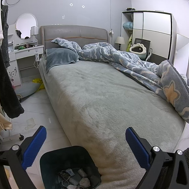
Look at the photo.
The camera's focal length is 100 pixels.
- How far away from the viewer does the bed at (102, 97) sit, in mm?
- 475mm
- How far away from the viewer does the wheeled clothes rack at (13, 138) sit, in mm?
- 556mm
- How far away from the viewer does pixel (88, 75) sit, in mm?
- 724mm
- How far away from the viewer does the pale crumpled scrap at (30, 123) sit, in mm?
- 794mm
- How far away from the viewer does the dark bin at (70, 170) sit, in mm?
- 469mm
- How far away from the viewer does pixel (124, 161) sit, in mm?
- 223mm
